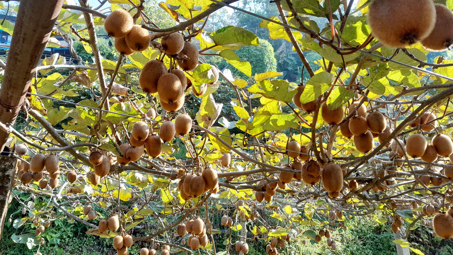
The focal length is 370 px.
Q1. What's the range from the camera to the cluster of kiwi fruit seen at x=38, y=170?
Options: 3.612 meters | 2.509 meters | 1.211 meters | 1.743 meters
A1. 1.211 meters

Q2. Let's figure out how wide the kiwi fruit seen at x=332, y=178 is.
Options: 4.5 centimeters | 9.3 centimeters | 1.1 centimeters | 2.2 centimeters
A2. 4.5 centimeters

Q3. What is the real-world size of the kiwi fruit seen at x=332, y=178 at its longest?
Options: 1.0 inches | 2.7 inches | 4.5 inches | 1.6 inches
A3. 2.7 inches

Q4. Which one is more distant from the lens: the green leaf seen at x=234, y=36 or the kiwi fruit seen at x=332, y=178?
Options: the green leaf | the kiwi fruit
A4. the kiwi fruit

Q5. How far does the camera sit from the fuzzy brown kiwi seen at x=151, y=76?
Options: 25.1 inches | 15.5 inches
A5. 25.1 inches

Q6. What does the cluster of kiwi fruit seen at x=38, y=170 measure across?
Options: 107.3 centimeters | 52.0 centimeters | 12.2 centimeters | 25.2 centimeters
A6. 12.2 centimeters

